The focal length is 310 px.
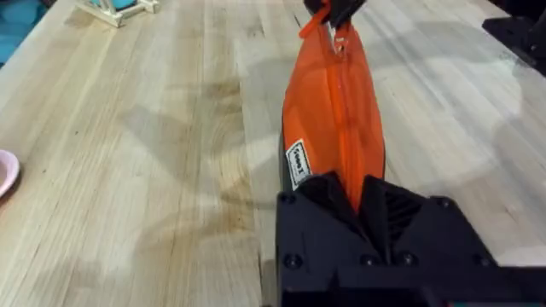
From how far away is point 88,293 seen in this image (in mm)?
218

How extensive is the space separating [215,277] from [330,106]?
145mm

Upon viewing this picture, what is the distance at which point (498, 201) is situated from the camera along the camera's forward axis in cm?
26.6

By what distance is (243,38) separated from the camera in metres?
0.46

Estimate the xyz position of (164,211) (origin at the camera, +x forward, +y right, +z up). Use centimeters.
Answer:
(26.2, -9.0, -4.7)

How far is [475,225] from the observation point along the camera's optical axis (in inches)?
9.86

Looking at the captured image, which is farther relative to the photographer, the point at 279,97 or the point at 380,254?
the point at 279,97

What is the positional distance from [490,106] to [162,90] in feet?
1.26

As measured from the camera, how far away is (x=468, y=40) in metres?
0.46

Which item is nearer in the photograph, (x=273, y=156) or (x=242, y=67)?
(x=273, y=156)

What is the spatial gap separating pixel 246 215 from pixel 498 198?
0.22 metres

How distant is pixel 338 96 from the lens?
0.19 metres

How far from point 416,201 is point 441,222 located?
15 millimetres

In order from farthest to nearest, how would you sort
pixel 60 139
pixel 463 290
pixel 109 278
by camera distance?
1. pixel 60 139
2. pixel 109 278
3. pixel 463 290

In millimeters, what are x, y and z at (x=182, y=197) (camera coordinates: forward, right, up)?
(272, -77, -36)

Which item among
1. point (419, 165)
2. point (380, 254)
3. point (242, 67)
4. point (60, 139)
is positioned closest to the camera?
point (380, 254)

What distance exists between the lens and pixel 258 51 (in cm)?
43.7

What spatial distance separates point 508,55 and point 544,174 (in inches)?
8.65

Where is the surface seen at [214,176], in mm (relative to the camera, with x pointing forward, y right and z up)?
(287, -52, -19)

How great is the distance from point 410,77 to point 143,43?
1.232 feet

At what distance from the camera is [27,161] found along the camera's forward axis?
0.30 m

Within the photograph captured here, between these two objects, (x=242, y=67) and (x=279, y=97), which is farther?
(x=242, y=67)

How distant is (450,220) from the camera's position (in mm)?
122
